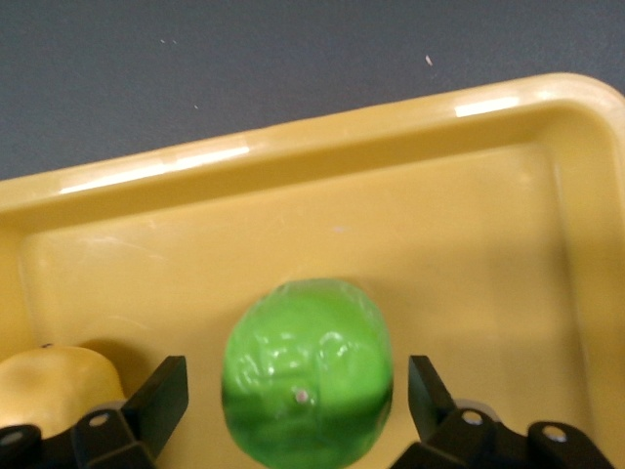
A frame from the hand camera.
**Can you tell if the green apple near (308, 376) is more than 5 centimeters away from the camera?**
yes

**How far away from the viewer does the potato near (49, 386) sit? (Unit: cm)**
16.6 centimeters

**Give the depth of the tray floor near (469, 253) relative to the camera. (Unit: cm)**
19.0 centimeters

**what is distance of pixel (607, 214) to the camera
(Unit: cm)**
16.7 centimeters

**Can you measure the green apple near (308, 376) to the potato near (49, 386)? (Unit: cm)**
12.3 centimeters

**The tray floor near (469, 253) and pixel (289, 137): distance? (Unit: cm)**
10.6 centimeters

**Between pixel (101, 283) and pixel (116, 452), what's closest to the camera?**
pixel (116, 452)

